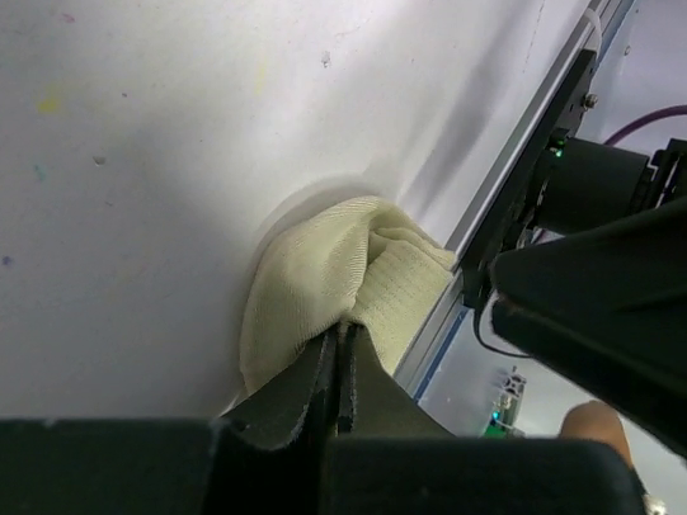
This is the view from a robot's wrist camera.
<question>Range to point (640, 204) (cm)?</question>
<answer>28.7</answer>
<question>Range to point (222, 0) (cm)?</question>
<answer>8.9</answer>
<question>Range to point (226, 174) (cm)?</question>
<answer>10.5</answer>
<question>Range to point (174, 140) (cm)?</question>
<answer>9.1</answer>
<question>Range to point (48, 264) (cm)?</question>
<answer>7.9</answer>
<question>Range to point (335, 88) (cm)?</question>
<answer>12.5</answer>
<question>Find the depth of point (26, 72). (Unit: cm)</question>
<answer>6.8</answer>
<question>need distance point (335, 88) to point (222, 0)
(Unit: cm)</question>
<answer>4.1</answer>
